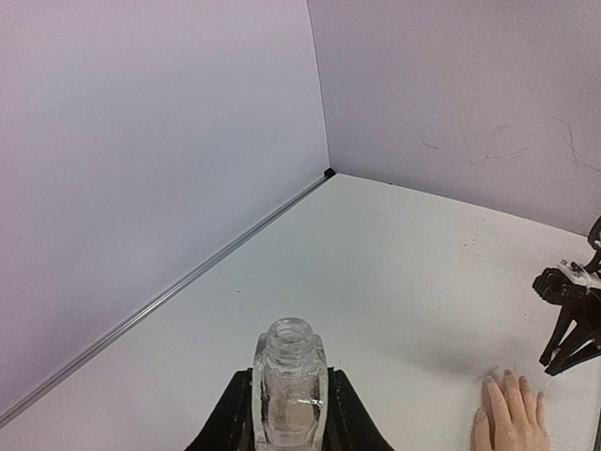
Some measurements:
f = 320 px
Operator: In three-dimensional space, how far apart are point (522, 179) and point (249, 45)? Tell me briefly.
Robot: Estimated: 66.0cm.
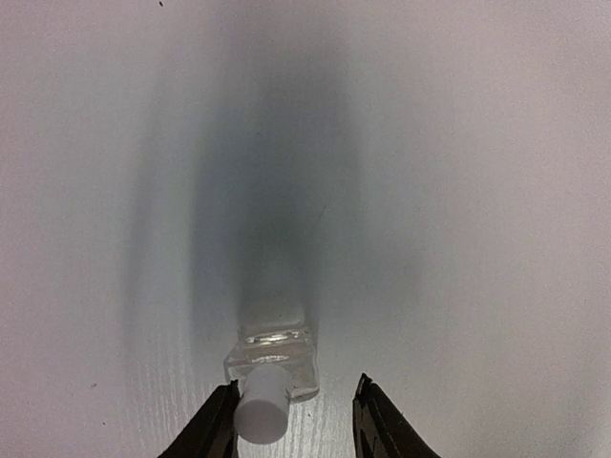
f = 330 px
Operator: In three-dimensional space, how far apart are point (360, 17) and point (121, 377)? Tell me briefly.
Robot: Estimated: 23.5cm.
